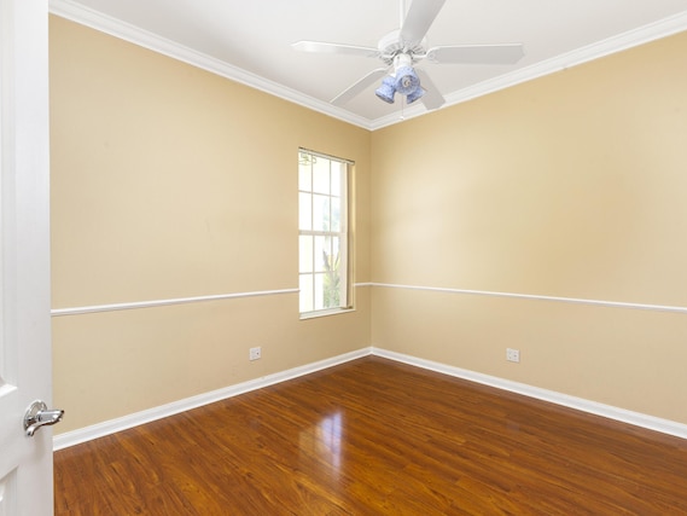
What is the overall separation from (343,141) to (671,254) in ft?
10.2

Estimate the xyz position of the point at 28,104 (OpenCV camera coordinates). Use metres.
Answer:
(-0.71, -0.35, 0.83)

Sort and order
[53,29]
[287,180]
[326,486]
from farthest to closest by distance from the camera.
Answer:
[287,180], [53,29], [326,486]

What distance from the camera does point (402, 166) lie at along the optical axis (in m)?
4.05

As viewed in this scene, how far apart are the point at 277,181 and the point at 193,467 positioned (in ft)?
7.80

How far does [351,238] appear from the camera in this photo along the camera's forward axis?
4249mm

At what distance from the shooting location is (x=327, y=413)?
2.78m

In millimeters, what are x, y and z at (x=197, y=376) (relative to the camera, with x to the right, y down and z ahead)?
(-1180, 960, 2924)

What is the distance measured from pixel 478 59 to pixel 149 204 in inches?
94.2

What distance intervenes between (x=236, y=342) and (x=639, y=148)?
3.52 metres

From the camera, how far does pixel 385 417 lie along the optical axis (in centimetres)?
272

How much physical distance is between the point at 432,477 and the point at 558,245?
2077 mm

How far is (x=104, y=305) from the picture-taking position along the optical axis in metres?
2.49

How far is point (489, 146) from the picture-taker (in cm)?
332

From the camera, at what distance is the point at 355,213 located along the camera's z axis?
13.9 feet

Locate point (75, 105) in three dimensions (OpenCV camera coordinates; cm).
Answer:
(-173, -99, 236)

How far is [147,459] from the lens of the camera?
2.20 m

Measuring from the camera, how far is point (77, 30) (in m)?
2.37

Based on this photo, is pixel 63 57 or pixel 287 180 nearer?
pixel 63 57

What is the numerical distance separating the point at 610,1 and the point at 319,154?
2603mm

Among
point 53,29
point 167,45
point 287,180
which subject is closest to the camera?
point 53,29

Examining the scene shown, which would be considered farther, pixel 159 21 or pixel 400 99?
pixel 400 99

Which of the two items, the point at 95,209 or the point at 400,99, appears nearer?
the point at 95,209
